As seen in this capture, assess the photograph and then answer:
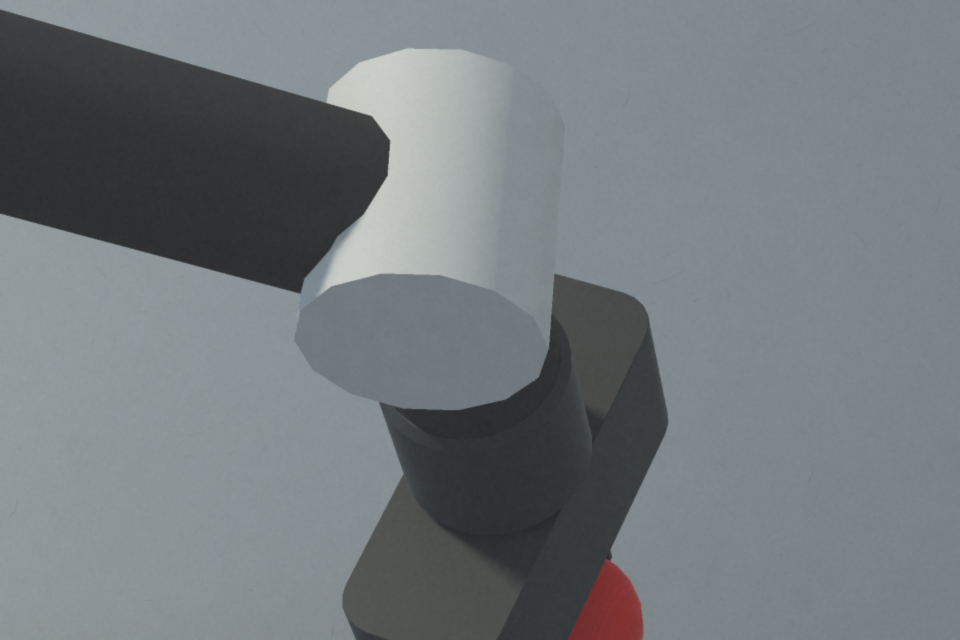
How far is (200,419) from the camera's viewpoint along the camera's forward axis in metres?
1.273

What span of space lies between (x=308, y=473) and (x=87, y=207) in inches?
18.14

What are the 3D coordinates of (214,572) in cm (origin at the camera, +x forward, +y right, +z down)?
(123.1, -11.3, 10.7)

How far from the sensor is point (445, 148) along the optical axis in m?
0.825

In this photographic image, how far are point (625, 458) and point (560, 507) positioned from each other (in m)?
0.058

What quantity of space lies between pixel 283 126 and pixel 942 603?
0.492m

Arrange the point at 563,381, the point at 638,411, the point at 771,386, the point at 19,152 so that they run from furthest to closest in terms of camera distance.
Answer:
the point at 771,386, the point at 638,411, the point at 563,381, the point at 19,152

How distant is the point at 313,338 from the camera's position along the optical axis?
0.833 metres

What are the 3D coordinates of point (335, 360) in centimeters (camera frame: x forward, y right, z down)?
(84.2, -4.2, 1.2)

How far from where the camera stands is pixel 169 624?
3.997ft

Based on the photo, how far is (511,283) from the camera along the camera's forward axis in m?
0.813

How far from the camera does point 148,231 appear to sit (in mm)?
813

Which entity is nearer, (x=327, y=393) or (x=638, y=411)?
(x=638, y=411)

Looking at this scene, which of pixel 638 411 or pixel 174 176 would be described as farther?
pixel 638 411

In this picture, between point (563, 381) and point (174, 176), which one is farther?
point (563, 381)

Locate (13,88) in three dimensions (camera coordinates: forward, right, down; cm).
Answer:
(79.1, -12.7, -6.3)

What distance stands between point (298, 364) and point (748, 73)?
25.8 centimetres

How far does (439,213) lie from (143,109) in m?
0.087

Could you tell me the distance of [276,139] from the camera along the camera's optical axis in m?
0.813

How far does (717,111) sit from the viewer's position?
1351 mm

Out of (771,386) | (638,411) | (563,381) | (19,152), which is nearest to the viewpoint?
(19,152)

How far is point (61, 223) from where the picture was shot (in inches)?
32.06
